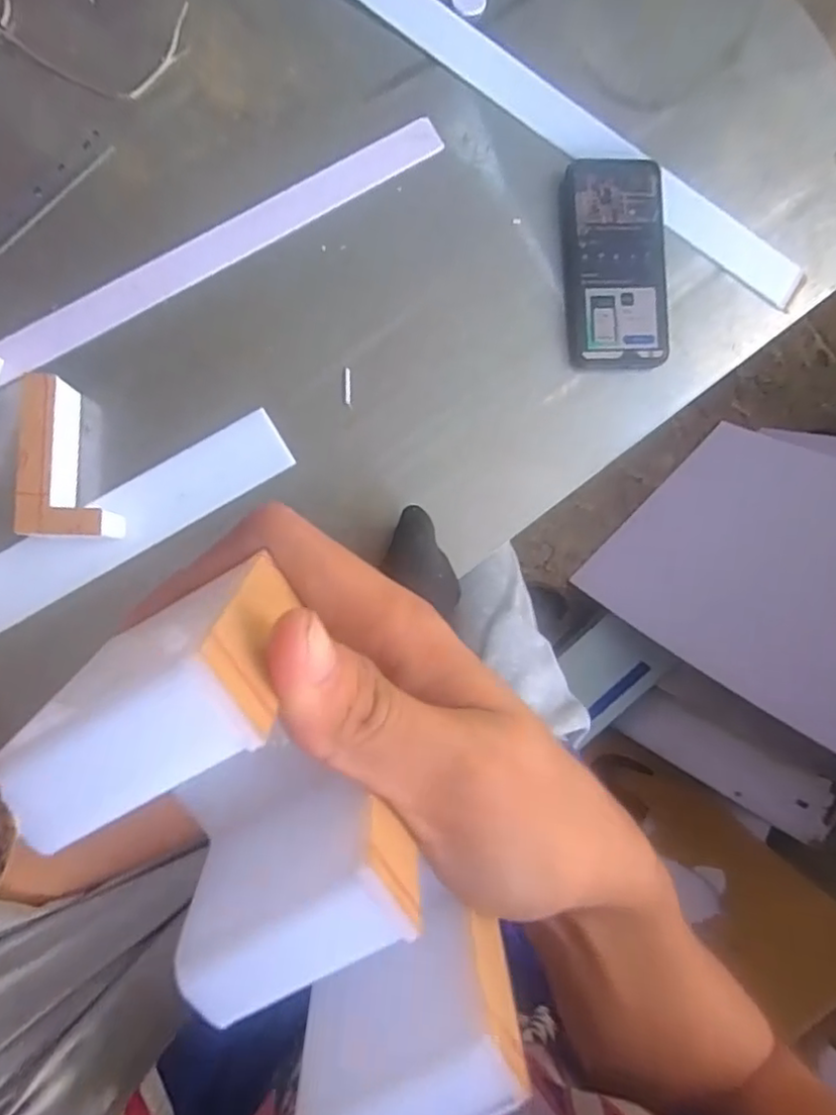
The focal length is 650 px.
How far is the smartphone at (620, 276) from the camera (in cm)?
51.9
